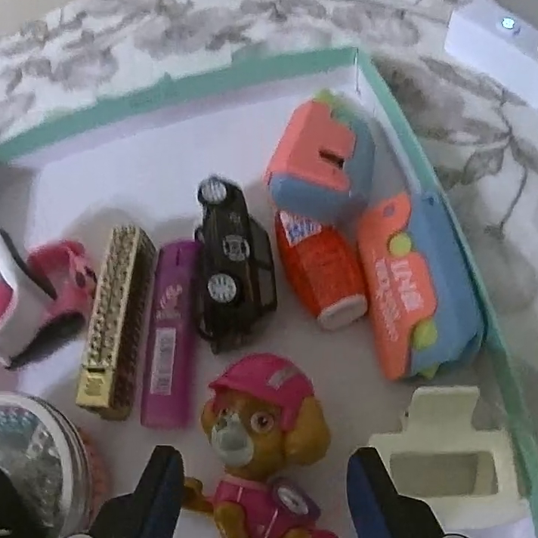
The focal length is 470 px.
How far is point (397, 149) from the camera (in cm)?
20.5
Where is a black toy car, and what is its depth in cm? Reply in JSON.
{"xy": [237, 286], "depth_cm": 16.3}
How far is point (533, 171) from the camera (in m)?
0.206
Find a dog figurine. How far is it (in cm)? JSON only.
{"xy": [262, 418], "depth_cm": 14.5}
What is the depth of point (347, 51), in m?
0.215
